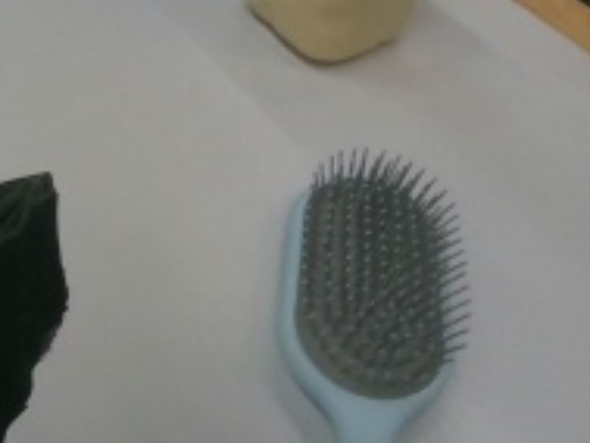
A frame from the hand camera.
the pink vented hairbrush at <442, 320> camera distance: Pink vented hairbrush not found
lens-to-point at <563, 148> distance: 15.6 in
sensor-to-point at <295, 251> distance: 11.4 in
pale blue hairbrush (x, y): <369, 313>
